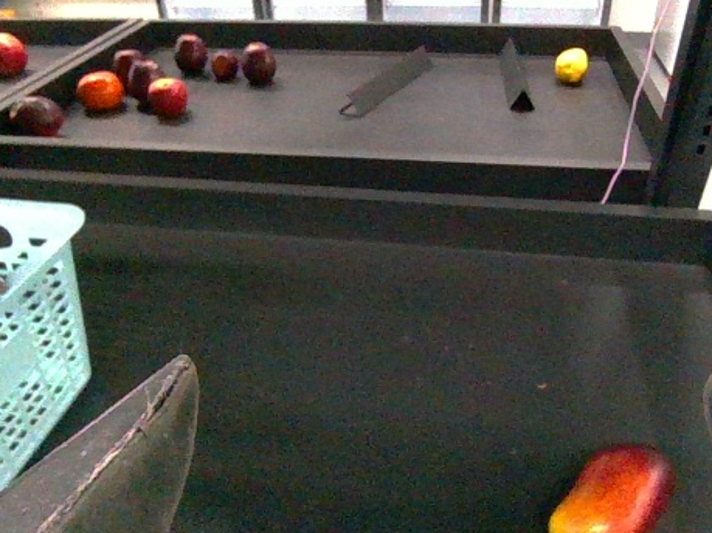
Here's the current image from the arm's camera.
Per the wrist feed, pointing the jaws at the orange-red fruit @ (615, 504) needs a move down.
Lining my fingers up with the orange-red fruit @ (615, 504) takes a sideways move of 15 centimetres right.
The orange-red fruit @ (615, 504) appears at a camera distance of 45 centimetres.
